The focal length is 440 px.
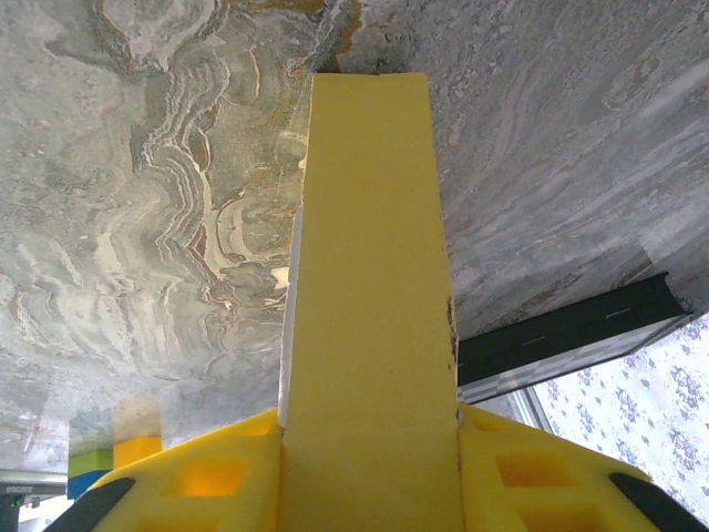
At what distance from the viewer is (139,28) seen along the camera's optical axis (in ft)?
0.31

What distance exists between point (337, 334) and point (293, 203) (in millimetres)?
93

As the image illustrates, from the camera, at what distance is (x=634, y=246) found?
31.4cm

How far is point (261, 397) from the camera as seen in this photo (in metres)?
0.41

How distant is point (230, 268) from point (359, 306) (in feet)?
0.41

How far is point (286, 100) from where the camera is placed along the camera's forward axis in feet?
0.40

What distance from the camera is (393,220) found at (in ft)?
0.30

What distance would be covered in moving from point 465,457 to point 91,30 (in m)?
0.11

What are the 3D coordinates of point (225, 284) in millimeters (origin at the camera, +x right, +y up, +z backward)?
(-63, -8, -204)

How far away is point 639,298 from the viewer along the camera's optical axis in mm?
399

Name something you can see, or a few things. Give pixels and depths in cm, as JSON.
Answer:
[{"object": "box", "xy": [371, 277], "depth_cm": 8.6}]

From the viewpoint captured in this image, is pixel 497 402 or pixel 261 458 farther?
pixel 497 402

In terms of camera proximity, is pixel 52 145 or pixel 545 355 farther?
pixel 545 355

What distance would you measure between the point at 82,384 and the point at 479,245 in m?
0.26

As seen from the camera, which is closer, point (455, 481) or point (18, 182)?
point (455, 481)

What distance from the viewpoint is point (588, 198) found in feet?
0.74

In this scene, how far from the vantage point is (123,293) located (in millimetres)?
187

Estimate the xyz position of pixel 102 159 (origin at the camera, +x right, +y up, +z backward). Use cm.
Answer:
(-7.3, 3.0, -12.2)
